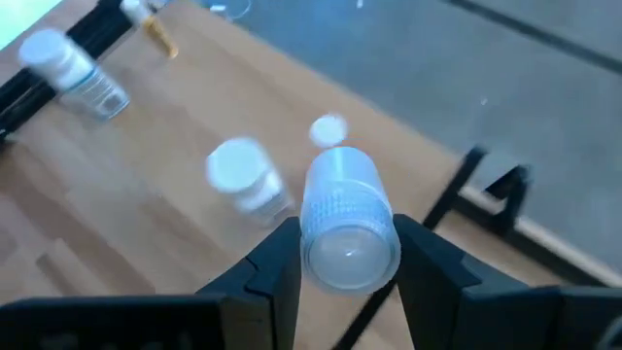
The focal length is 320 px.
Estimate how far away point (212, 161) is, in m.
0.214
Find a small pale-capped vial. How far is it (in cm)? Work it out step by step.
Location: (243, 175)
Edge pixels: (231, 201), (271, 161)
Apparent size = sqrt((271 - 231)^2 + (201 - 161)^2) = 57 px
True size ≈ 3.9 cm
Depth = focal length * true size / apparent size = 320 * 3.9 / 57 = 21.9 cm
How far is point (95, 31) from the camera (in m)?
0.575
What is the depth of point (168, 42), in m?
0.341
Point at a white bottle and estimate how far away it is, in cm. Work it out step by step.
Location: (52, 54)
Edge pixels: (57, 91), (90, 57)
Apparent size = sqrt((90 - 57)^2 + (91 - 57)^2) = 47 px
True size ≈ 4.2 cm
Depth = focal length * true size / apparent size = 320 * 4.2 / 47 = 28.6 cm
